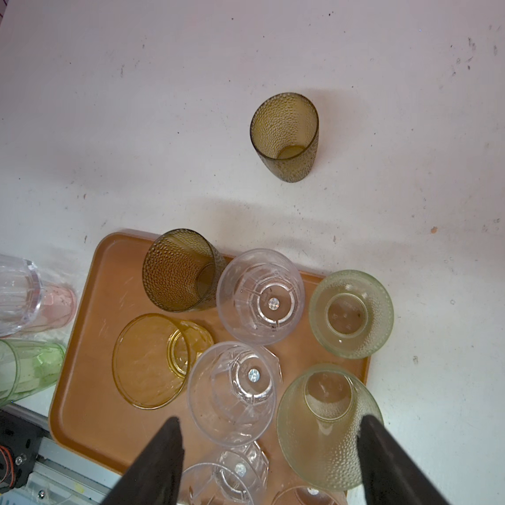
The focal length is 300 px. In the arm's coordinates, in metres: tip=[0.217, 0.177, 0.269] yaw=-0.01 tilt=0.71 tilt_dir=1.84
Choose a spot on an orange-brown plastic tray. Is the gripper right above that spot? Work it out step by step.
Orange-brown plastic tray: pixel (99, 425)
Where the gripper would land: (314, 359)
Offset right in the picture ~ -0.278 m
Offset up in the picture ~ -0.082 m
Picture right, in the arm's axes = (cos(yaw), sin(yaw)) = (cos(-0.01), sin(-0.01)) = (1.000, -0.010)
Picture up, in the arm's axes = (-sin(yaw), cos(yaw)) = (0.010, 1.000)
Move = offset right * picture right + offset up * picture up = -0.278 * (1.000, -0.010) + (-0.082) * (0.010, 1.000) = (-0.279, -0.079) m
Goal = tip + move = (0.217, 0.177) + (-0.279, -0.079) = (-0.062, 0.098) m
Length of the move = sqrt((-0.279)**2 + (-0.079)**2) = 0.290 m
Lined up (within 0.02 m)? 0.290 >= 0.02, so no
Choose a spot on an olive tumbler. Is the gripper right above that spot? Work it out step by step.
Olive tumbler: pixel (284, 124)
Where the gripper would land: (314, 359)
Offset right in the picture ~ -0.023 m
Offset up in the picture ~ 0.255 m
Picture right, in the arm's axes = (cos(yaw), sin(yaw)) = (cos(-0.01), sin(-0.01)) = (1.000, -0.010)
Picture up, in the arm's axes = (-sin(yaw), cos(yaw)) = (0.010, 1.000)
Move = offset right * picture right + offset up * picture up = -0.023 * (1.000, -0.010) + 0.255 * (0.010, 1.000) = (-0.020, 0.255) m
Goal = tip + move = (0.217, 0.177) + (-0.020, 0.255) = (0.197, 0.432) m
Length of the move = sqrt((-0.020)**2 + 0.255**2) = 0.256 m
Lined up (within 0.02 m)? 0.256 >= 0.02, so no
